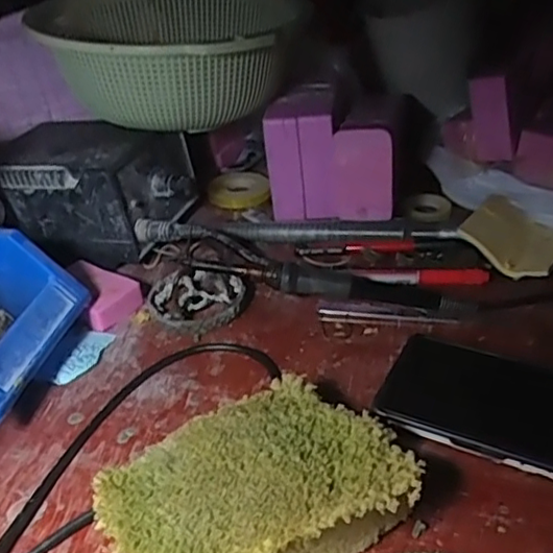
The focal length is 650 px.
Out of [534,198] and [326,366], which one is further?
[534,198]

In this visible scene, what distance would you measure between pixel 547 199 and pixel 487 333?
15.0 centimetres

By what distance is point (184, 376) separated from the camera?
16.37 inches

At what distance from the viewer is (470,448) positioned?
13.42 inches

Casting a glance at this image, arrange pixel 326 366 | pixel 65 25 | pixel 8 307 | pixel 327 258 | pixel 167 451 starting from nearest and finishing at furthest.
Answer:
pixel 167 451, pixel 326 366, pixel 8 307, pixel 327 258, pixel 65 25

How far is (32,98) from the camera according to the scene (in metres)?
0.627

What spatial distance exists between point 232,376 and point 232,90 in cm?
22.8

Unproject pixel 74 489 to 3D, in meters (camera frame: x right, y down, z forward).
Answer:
(-0.108, 0.115, 0.346)

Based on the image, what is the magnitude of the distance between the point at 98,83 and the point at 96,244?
0.399ft

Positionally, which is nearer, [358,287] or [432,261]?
[358,287]

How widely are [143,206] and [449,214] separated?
261 millimetres

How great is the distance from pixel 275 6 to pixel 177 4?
0.120 m

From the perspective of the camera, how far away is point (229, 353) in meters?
0.430

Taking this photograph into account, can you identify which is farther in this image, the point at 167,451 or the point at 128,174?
the point at 128,174

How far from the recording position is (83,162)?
497 millimetres

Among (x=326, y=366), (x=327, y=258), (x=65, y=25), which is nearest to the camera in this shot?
(x=326, y=366)

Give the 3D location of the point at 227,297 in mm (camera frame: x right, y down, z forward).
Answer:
(-35, 16, 471)

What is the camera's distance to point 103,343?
1.475ft

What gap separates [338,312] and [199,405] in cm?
12.3

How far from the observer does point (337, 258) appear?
51.4 centimetres

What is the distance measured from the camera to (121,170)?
0.491 metres

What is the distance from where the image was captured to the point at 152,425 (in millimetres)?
380

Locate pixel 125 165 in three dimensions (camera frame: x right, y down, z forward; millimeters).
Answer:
(-113, -83, 495)
